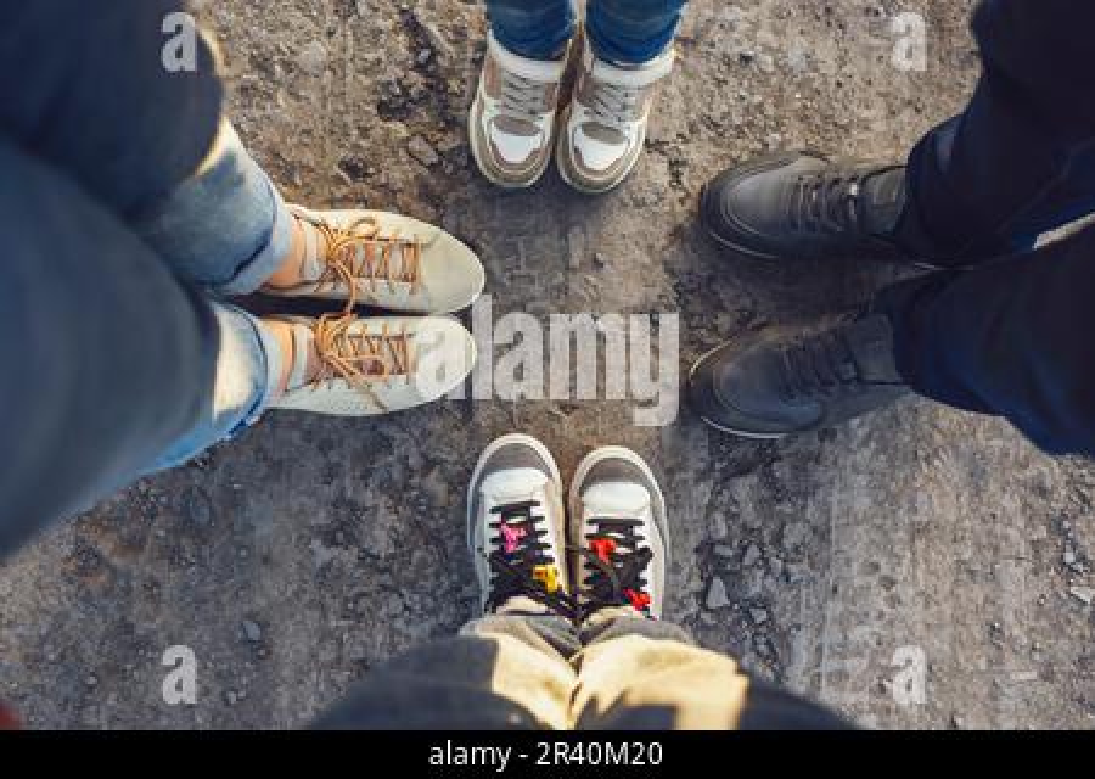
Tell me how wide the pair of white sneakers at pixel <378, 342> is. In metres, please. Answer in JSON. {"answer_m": 0.21}
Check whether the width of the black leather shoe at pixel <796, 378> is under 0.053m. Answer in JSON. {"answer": false}
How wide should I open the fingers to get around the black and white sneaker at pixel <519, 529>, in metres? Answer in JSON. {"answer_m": 0.10}
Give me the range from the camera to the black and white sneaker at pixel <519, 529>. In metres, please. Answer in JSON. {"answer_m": 1.50}
